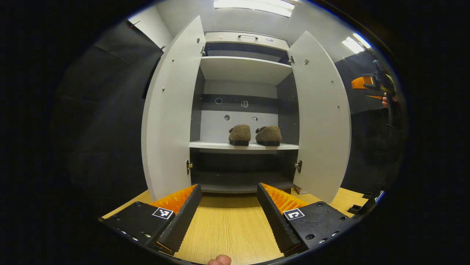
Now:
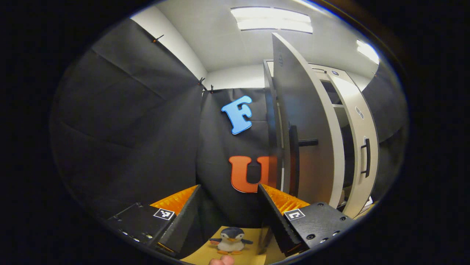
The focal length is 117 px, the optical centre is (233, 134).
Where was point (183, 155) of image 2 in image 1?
[136, 105]
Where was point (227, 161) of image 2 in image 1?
hidden
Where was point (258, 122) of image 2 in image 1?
hidden
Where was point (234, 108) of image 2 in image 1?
hidden
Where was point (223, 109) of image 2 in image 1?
hidden
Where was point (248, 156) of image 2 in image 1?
hidden
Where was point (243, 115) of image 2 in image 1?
hidden
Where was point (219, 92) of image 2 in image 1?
hidden
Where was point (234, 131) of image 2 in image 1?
hidden
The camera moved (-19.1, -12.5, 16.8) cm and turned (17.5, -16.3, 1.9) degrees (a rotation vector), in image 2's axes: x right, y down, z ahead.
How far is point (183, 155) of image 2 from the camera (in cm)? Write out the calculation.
In image 1: (136, 105)
Lens distortion: too large to triangulate
Depth by eye ~ 60.7 cm
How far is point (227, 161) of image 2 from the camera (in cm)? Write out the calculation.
In image 1: hidden, so can't triangulate
Depth by eye ~ 77.2 cm
